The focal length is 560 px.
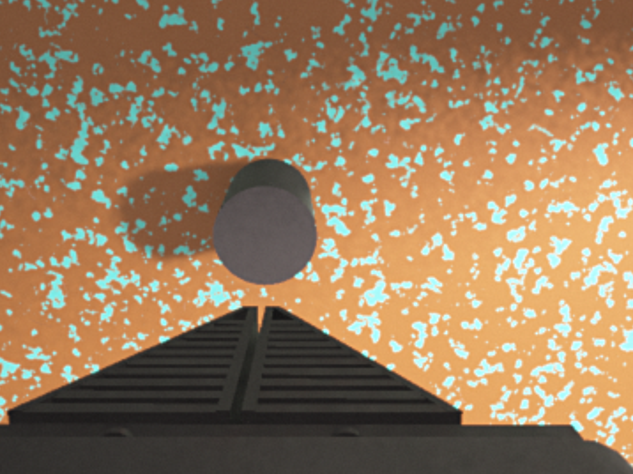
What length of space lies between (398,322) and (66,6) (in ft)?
0.761

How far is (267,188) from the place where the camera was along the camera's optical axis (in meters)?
0.227

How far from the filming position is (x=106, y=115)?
27.2cm

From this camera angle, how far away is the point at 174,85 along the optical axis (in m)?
0.269

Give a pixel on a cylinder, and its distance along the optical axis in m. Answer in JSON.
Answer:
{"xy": [266, 223], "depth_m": 0.231}

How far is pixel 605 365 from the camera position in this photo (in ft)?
1.087

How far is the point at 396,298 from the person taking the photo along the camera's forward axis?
1.021 ft

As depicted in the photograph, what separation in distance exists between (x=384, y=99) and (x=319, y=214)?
6.7 centimetres

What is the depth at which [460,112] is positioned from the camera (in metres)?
0.280

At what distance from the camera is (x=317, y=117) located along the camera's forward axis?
0.910 feet

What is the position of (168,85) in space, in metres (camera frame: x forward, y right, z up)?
(0.269, -0.072, 0.073)

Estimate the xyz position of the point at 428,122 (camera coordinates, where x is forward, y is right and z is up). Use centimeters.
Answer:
(28.1, 5.6, 5.7)

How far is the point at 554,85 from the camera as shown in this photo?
278mm

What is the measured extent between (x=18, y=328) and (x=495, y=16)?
0.294 m
